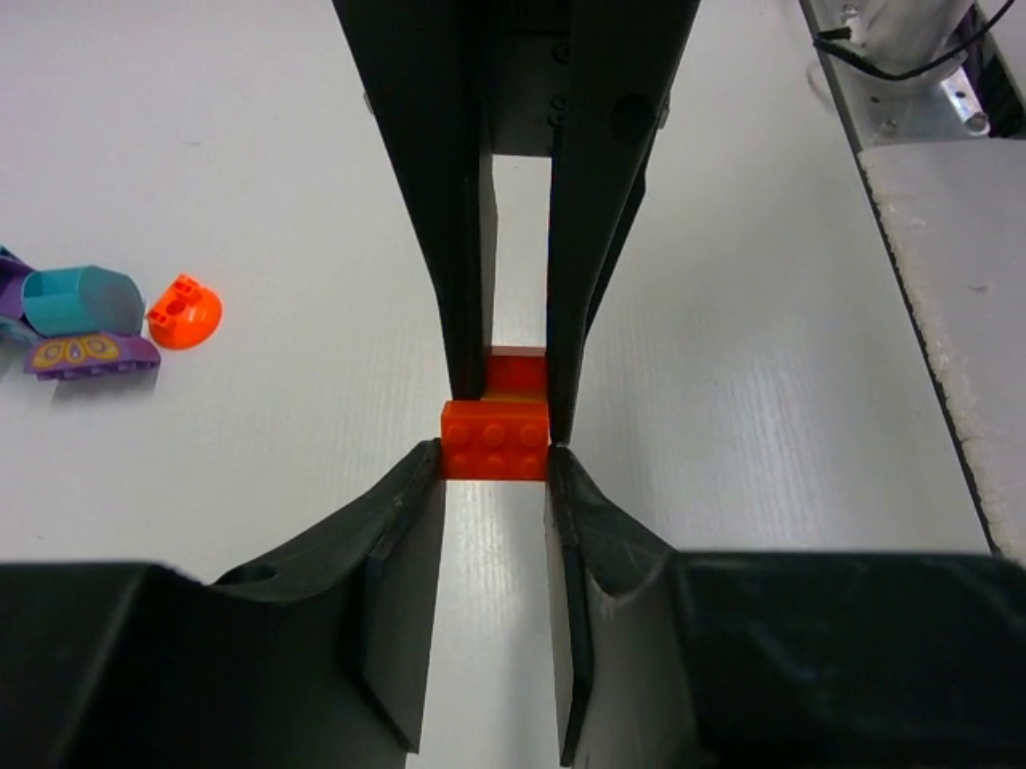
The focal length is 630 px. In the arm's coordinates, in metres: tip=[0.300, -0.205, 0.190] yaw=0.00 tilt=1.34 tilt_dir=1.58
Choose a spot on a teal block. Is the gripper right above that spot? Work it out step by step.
Teal block: at (76, 300)
Going straight down, the gripper lands at: (492, 461)
Offset right in the picture ~ -0.243 m
Offset up in the picture ~ 0.146 m
Picture right, in the arm's axes = (cos(yaw), sin(yaw)) = (cos(0.00), sin(0.00)) = (1.000, 0.000)
Picture up, in the arm's axes = (-sin(yaw), cos(yaw)) = (0.000, 1.000)
Move = offset right * picture right + offset up * picture up = -0.243 * (1.000, 0.000) + 0.146 * (0.000, 1.000) = (-0.243, 0.146) m
New position = tip + move = (0.300, -0.205) + (-0.243, 0.146) = (0.057, -0.059) m
Distance to move = sqrt((-0.243)**2 + 0.146**2) = 0.283 m
Lined up (within 0.02 m)? 0.283 >= 0.02, so no
